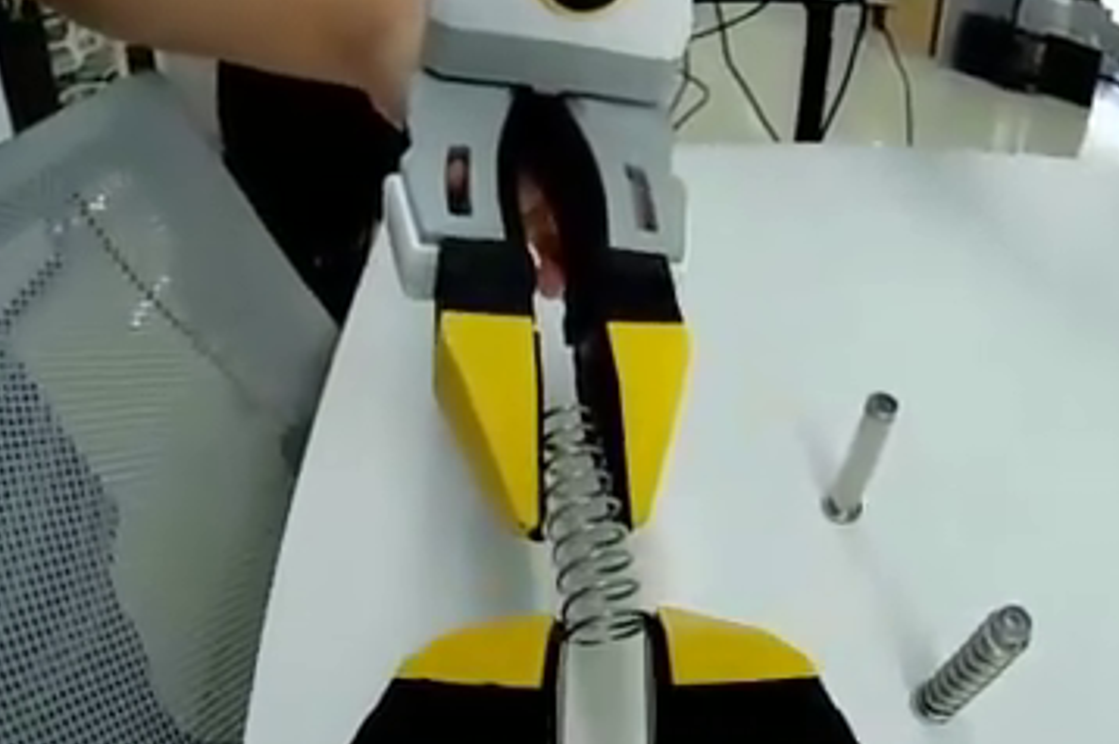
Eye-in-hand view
the spring at [589, 536] - width ... 0.016 m
